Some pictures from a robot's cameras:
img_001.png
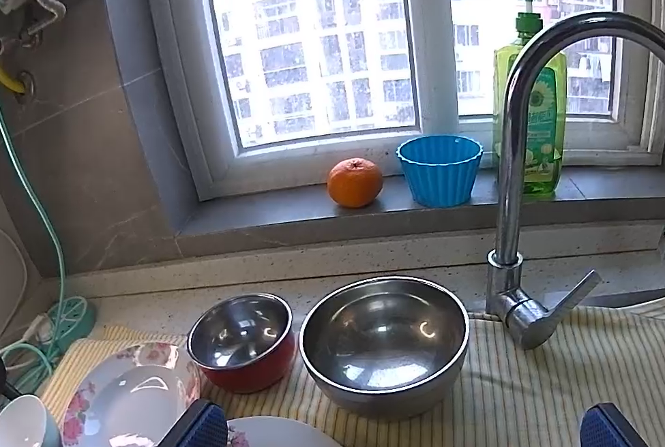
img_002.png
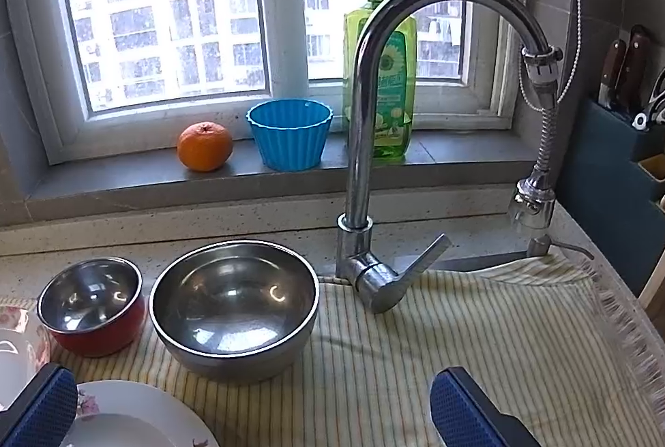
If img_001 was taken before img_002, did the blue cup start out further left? no
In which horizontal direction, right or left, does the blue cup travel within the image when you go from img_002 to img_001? right
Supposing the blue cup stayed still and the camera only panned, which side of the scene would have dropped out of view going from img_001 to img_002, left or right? left
